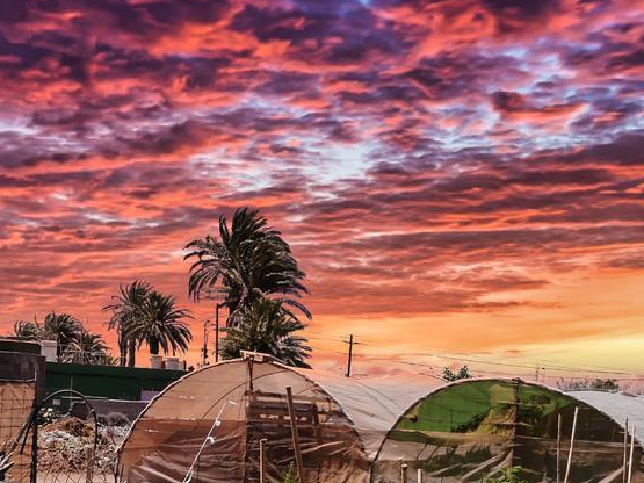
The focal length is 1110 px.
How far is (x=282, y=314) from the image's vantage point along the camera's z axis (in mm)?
49976

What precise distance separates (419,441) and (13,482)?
7.24 meters

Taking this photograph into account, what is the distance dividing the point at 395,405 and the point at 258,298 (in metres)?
28.3

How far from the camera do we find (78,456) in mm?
27073

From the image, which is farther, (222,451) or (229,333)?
(229,333)

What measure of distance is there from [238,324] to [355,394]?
1109 inches

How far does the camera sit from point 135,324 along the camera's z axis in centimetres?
7159

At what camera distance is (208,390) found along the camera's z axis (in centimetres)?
2221

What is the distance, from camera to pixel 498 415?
20.2 metres

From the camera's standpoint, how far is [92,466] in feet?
77.5

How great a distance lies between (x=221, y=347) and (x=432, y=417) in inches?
1215

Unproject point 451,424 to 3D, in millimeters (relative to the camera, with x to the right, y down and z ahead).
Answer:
(2308, 3276, 20315)

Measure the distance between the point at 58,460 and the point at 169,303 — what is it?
150ft

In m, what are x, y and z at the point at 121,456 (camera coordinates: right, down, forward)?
(-4.02, 4.31, 22.10)

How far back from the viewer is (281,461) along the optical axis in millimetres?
21286

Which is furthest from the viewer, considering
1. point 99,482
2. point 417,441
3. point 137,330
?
point 137,330

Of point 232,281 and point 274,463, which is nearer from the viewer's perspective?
point 274,463

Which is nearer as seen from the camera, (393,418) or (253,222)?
(393,418)

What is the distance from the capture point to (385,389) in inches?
909

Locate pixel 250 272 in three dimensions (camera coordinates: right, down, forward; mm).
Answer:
(-3267, 1397, 50209)

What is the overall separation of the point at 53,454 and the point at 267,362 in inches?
316

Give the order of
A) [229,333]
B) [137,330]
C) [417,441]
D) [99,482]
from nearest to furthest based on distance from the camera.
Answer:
[417,441], [99,482], [229,333], [137,330]

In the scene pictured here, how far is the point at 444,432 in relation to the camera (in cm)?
2010
